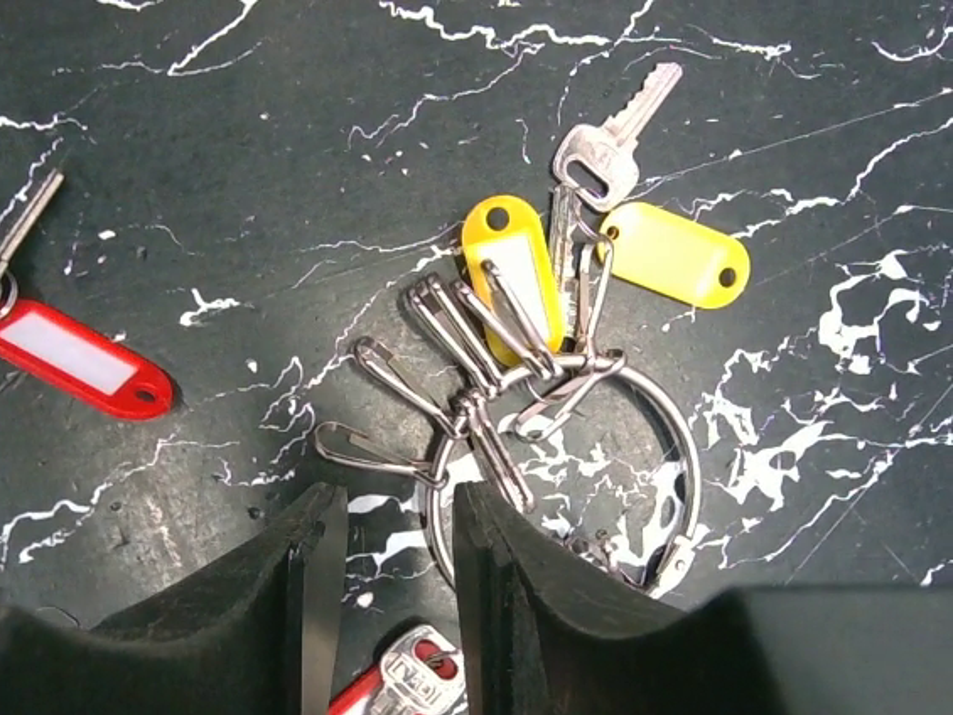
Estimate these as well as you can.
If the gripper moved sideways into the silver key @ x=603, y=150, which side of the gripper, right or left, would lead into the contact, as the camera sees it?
right
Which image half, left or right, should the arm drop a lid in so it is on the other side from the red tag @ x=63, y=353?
right
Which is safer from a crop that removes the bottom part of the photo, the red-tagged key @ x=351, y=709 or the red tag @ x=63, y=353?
the red tag
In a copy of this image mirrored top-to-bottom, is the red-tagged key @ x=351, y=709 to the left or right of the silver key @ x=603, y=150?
left
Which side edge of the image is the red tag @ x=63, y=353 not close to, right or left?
right
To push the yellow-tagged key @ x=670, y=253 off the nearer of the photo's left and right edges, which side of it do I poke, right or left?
left
